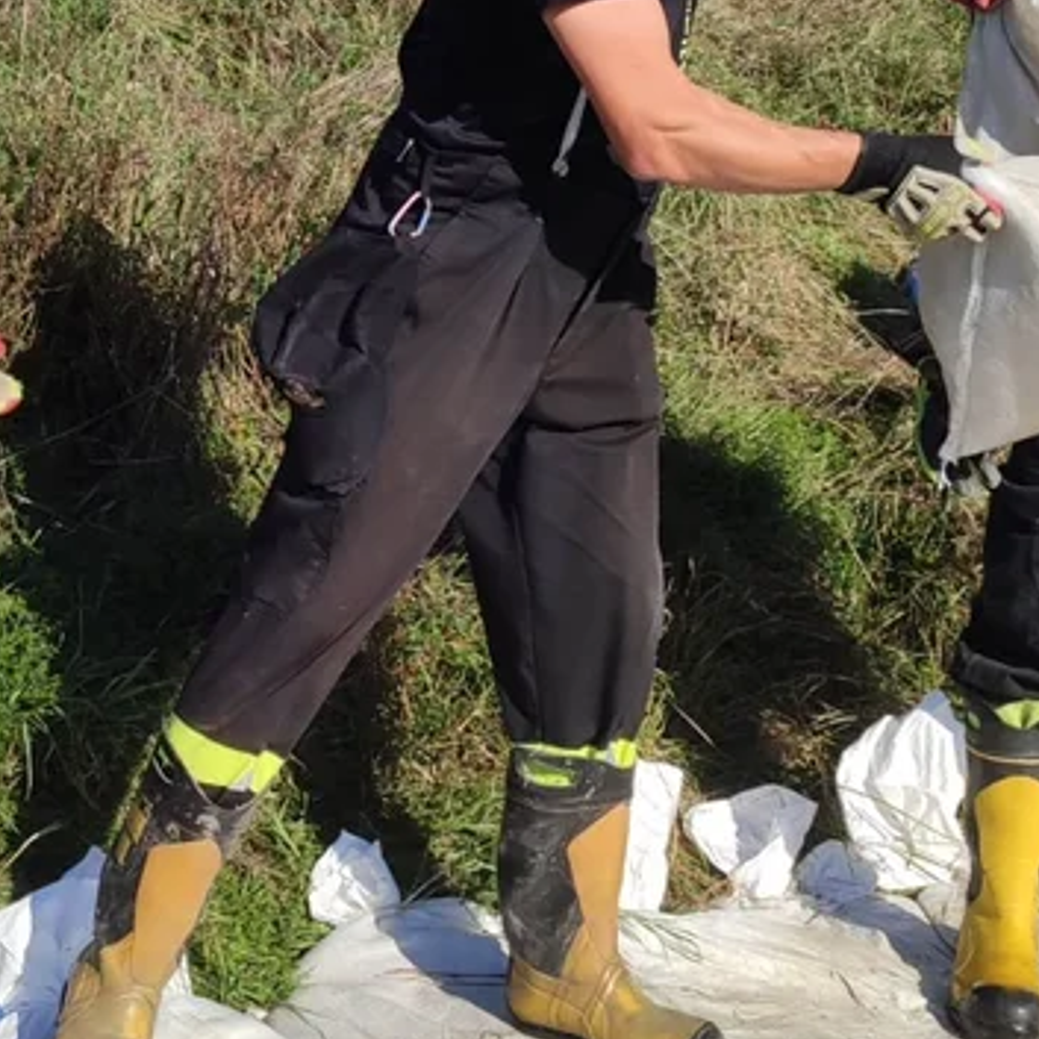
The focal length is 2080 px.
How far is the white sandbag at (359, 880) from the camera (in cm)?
358.2
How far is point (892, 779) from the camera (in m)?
3.902
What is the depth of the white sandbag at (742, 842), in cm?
385.4
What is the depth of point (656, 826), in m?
3.732
